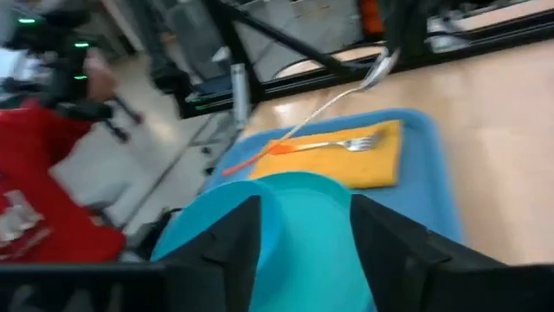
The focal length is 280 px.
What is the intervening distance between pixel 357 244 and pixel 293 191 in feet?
0.970

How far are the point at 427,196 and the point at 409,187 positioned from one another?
0.024 m

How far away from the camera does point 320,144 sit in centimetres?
45.5

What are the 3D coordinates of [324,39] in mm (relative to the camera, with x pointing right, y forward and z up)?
(483, 2925, 1246)

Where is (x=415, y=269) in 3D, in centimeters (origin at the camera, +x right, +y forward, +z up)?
(3.2, 6.4, -2.6)

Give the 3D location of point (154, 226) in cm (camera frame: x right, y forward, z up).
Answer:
(-18.1, 40.8, -10.0)

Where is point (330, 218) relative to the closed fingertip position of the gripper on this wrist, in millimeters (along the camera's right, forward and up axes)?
(53, 233, -56)

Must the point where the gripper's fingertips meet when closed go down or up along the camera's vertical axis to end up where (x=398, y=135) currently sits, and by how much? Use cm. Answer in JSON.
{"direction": "up", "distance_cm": 5.0}

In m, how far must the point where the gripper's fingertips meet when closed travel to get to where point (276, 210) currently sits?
0.195

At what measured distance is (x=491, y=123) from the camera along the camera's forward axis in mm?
368

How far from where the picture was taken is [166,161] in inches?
103.88

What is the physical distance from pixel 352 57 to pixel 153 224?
57.5 centimetres

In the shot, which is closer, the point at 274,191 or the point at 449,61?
the point at 274,191

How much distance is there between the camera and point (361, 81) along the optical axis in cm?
58.6

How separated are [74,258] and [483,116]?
84.1 cm

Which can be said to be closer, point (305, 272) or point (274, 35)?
point (305, 272)

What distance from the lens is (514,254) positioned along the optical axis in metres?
0.246

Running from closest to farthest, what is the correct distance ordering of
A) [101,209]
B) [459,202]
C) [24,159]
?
[459,202] → [24,159] → [101,209]

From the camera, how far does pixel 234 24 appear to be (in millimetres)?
597

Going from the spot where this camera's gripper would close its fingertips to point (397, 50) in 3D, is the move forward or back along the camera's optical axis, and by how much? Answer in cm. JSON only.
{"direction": "forward", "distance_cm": 15.2}

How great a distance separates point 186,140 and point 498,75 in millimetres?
2713

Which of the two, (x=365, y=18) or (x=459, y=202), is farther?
(x=365, y=18)

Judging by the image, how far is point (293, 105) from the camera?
63.1 centimetres

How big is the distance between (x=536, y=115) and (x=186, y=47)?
7.658 feet

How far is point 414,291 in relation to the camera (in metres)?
0.065

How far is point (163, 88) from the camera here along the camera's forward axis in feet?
2.546

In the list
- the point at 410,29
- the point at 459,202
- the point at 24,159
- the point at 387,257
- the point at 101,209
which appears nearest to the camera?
the point at 387,257
